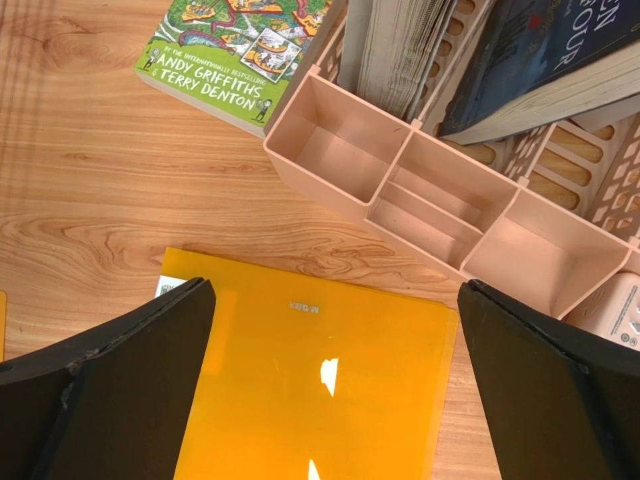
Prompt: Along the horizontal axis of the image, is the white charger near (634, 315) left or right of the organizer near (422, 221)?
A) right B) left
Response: A)

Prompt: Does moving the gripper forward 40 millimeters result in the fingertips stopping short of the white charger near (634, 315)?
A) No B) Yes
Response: B)

